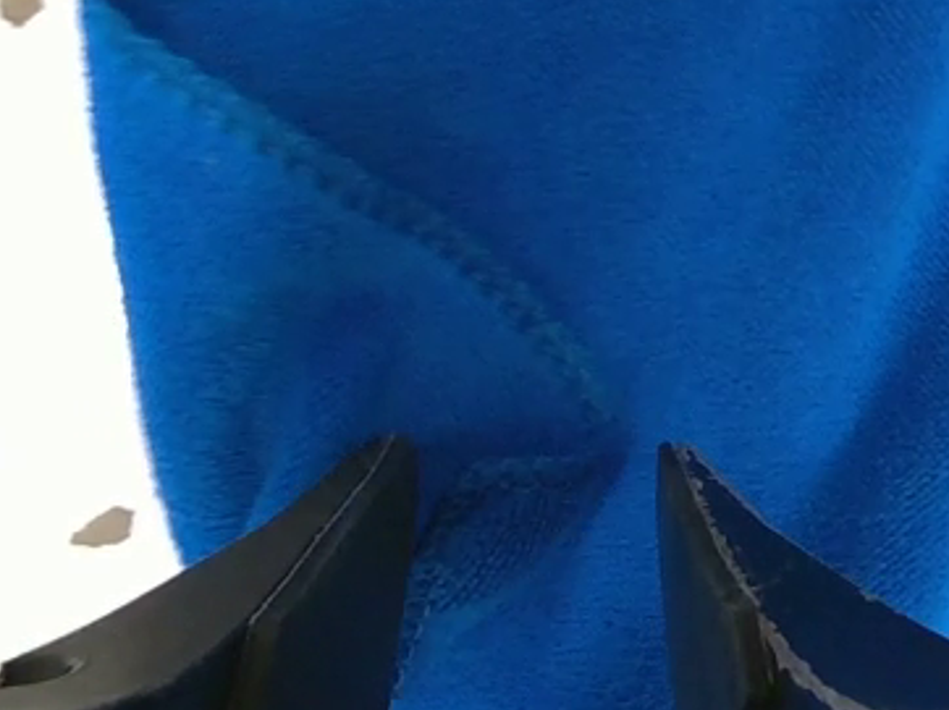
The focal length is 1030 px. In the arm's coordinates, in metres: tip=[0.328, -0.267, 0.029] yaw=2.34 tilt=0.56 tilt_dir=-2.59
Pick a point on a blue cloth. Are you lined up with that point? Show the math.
Blue cloth: at (848, 72)
Spot straight below the gripper: (525, 426)
Offset right in the picture ~ 0.049 m
Offset up in the picture ~ 0.054 m
Picture right, in the arm's axes = (cos(yaw), sin(yaw)) = (cos(2.34), sin(2.34)) = (-0.696, 0.718)
Picture up, in the arm's axes = (-sin(yaw), cos(yaw)) = (-0.718, -0.696)
Move = offset right * picture right + offset up * picture up = 0.049 * (-0.696, 0.718) + 0.054 * (-0.718, -0.696) = (-0.073, -0.002) m
Goal = tip + move = (0.328, -0.267) + (-0.073, -0.002) = (0.255, -0.269) m
Length of the move = sqrt((-0.073)**2 + (-0.002)**2) = 0.073 m
Lined up (within 0.02 m)? 0.073 >= 0.02, so no
